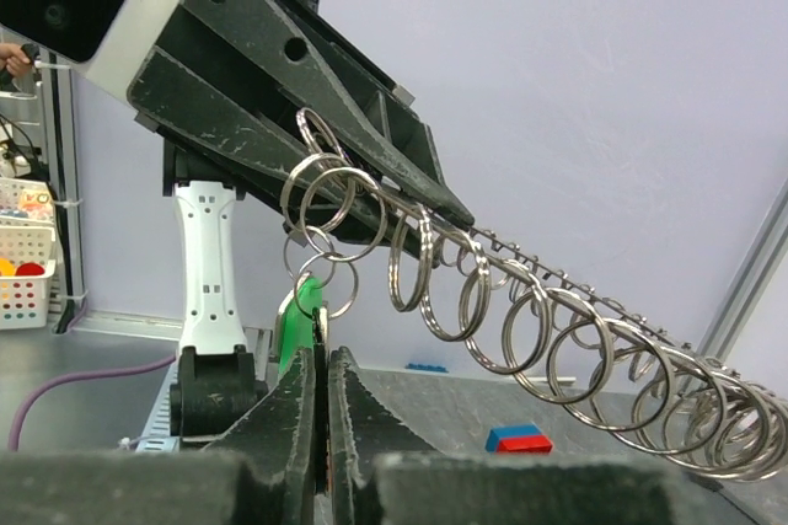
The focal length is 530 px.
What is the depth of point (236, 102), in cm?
18.1
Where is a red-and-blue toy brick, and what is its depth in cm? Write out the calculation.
Pixel: (510, 439)
Opposite edges: (488, 438), (547, 438)
Size in pixels = 547 − 488 = 59 px
True size ≈ 7.2 cm
Distance = focal length × true size ÷ size in pixels = 530 × 7.2 ÷ 59 = 64.7 cm
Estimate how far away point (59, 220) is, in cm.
72.0
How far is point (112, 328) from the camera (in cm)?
77.5
